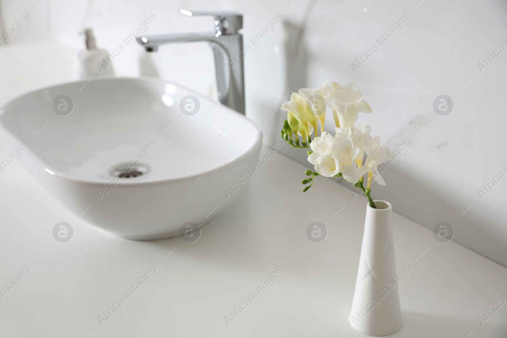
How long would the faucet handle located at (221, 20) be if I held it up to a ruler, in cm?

11.2 centimeters

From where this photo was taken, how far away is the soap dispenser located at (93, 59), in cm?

149.3 centimeters

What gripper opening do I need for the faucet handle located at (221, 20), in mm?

46 millimeters

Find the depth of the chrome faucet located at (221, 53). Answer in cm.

121.0 centimeters

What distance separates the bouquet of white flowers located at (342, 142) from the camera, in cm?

77.0 centimeters

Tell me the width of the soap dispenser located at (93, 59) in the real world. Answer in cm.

7.0 centimeters

